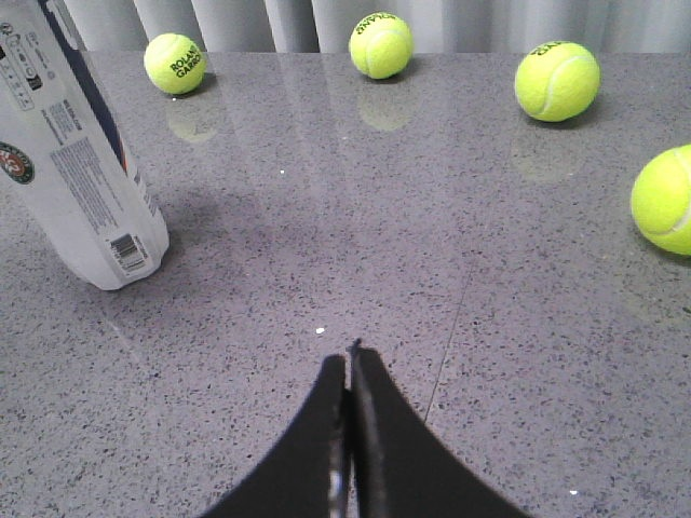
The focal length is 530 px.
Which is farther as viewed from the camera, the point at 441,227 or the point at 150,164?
the point at 150,164

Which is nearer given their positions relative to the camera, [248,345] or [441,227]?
[248,345]

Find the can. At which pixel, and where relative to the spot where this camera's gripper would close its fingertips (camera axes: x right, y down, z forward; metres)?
(86, 182), offset (-0.161, -0.071, 0.209)

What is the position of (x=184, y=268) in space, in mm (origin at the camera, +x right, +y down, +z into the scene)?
(-122, 15, 391)

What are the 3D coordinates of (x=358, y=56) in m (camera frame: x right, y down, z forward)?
(0.009, -0.199, 0.552)

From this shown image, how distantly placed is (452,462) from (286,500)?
2.4 centimetres

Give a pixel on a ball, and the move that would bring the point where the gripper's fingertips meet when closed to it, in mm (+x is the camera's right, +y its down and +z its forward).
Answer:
[664,199], offset (179, -60, 188)

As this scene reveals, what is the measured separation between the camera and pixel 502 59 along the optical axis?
0.570 metres

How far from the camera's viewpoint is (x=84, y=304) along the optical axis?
379 mm

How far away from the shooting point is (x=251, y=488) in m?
0.068

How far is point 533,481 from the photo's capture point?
0.772ft

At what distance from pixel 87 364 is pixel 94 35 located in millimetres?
670

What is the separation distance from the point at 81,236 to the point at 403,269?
0.209 metres

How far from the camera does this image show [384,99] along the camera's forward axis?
548 millimetres

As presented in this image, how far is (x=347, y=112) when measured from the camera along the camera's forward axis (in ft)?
1.775

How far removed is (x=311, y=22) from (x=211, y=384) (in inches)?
20.72

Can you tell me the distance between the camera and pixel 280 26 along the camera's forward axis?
2.215 feet

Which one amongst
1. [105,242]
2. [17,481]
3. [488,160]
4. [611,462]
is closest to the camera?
[611,462]

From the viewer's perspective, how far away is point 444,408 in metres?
0.269
